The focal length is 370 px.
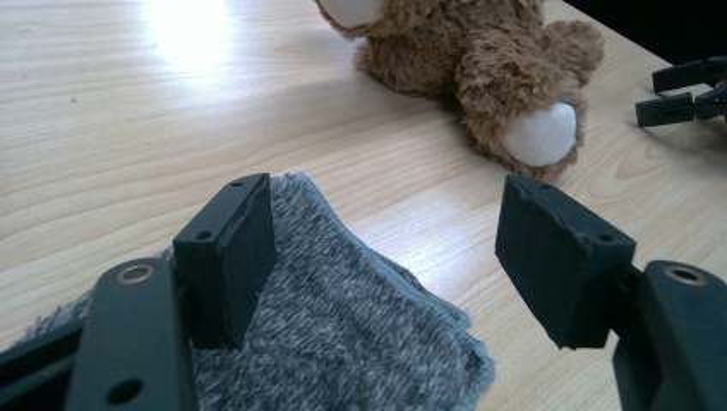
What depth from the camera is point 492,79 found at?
0.242m

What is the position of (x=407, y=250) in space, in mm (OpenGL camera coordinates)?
(24, -25, -209)

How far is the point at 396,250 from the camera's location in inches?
8.16

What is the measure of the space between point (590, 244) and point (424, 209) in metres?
0.160

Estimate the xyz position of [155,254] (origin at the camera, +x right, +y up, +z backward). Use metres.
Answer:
(-0.101, -0.023, -0.179)

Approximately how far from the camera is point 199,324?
75 millimetres

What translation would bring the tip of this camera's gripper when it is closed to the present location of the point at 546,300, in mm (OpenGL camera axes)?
(36, -26, 24)

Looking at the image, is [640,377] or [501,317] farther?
[501,317]

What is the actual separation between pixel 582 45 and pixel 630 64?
0.186 m

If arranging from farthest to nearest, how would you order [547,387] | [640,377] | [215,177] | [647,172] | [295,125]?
[647,172]
[295,125]
[215,177]
[547,387]
[640,377]

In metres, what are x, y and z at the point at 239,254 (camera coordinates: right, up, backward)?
(-0.027, -0.010, -0.080)

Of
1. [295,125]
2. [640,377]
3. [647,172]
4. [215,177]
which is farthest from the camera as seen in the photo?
[647,172]

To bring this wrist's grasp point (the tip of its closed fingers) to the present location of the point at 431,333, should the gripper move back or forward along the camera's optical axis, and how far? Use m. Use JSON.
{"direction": "forward", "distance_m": 0.054}

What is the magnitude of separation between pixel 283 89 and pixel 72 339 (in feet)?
0.810

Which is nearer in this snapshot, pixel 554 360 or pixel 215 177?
pixel 554 360

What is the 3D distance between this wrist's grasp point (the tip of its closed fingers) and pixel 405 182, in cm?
13.8

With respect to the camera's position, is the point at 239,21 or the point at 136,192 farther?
the point at 239,21

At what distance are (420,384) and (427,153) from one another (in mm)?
161

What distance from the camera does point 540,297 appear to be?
86 mm

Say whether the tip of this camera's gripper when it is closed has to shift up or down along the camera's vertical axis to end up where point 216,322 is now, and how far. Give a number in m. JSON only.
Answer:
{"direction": "down", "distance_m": 0.028}

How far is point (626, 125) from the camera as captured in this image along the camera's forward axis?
345 mm

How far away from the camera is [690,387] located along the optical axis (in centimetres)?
4.8

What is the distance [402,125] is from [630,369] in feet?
0.767

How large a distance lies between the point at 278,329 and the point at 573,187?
0.232 meters

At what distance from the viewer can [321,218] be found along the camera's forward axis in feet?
0.610

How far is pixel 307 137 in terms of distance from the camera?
0.253 m

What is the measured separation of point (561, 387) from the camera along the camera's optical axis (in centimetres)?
17.5
